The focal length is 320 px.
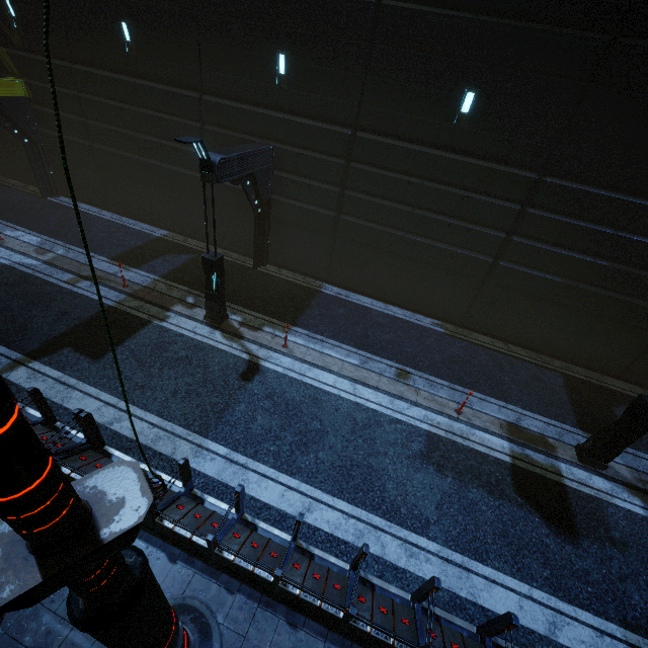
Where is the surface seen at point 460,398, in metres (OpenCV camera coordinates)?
(4.30, 2.35, 10.22)

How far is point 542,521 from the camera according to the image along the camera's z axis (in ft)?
24.7

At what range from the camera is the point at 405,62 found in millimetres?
9531

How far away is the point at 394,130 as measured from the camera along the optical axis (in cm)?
1055

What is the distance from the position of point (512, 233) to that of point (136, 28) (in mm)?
15090

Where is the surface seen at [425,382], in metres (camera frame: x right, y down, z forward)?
(3.31, 1.89, 10.52)

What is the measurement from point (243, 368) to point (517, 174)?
10209 mm

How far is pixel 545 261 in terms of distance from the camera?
10922 millimetres

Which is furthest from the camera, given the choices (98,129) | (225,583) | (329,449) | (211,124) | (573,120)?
(98,129)

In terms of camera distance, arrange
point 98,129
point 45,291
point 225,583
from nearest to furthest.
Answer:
point 225,583, point 45,291, point 98,129

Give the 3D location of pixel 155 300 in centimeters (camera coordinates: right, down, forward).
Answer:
(-601, -85, 1155)

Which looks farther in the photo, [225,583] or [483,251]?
[483,251]

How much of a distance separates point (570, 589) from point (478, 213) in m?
10.0

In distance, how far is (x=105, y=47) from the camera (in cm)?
1227

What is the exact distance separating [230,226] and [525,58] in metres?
11.7

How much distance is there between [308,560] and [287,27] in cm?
1415

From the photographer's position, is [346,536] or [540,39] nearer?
[346,536]

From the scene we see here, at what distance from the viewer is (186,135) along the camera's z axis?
12836 millimetres

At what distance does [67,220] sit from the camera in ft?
49.6

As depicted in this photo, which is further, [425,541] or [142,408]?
[142,408]

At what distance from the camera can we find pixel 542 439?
30.9 ft

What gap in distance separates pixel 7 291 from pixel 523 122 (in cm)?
1698

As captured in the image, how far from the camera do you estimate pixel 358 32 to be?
9375mm
